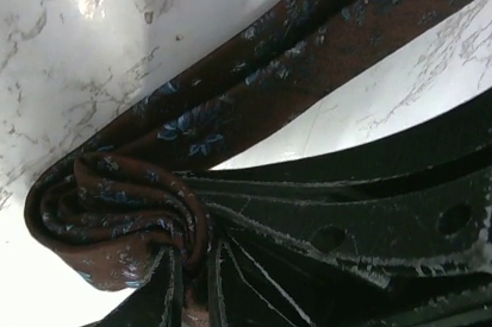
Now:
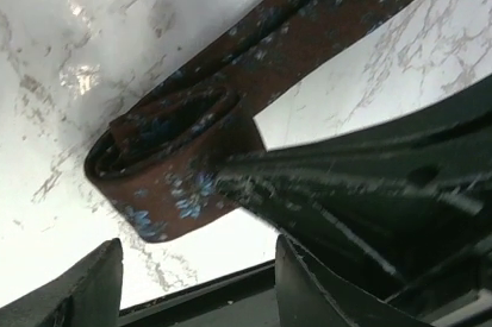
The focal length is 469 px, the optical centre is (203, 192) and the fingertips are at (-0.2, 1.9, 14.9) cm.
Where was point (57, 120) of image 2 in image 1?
[2, 133]
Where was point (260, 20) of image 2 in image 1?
[288, 18]
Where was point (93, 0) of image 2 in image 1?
out of view
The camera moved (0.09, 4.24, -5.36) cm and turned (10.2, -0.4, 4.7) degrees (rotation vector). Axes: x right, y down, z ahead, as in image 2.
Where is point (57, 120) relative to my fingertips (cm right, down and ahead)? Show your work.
Same point in image 1: (2, 133)
Lens distortion: small
With the camera's turn undone = (2, 133) rotated by (-10.2, 0.4, -4.7) degrees = (6, 233)
Parallax in y = 233 − 120 = 113 px
Pixels from centre = 233 − 192 = 41 px
Depth = (focal length × move down − pixels from centre × move ahead) ÷ parallax = (469 × 4.24 − 41 × (-5.36)) ÷ 113 = (1988.56 − (-219.76)) ÷ 113 = 2208.32 ÷ 113 = 19.5 cm
Right of the camera = (x − centre x) × depth ÷ focal length = (57 − 203) × 19.5 ÷ 469 = -6.1 cm
Down from the camera = (y − centre y) × depth ÷ focal length = (120 − 192) × 19.5 ÷ 469 = -3.0 cm
Offset = (right, down, depth) − fingertips = (-6.1, -3.0, 19.5) − (-0.2, 1.9, 14.9) = (-5.9, -4.9, 4.6) cm
Would closing now pinch that exact spot? no
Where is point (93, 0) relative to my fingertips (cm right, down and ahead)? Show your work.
Same point in image 1: out of view, so can't triangulate
Depth ≈ 17.6 cm
Right of the camera = (x − centre x) × depth ÷ focal length = (93 − 203) × 17.6 ÷ 469 = -4.1 cm
Down from the camera = (y − centre y) × depth ÷ focal length = (0 − 192) × 17.6 ÷ 469 = -7.2 cm
Offset = (right, down, depth) − fingertips = (-4.1, -7.2, 17.6) − (-0.2, 1.9, 14.9) = (-3.9, -9.1, 2.7) cm
Would closing now pinch that exact spot? no
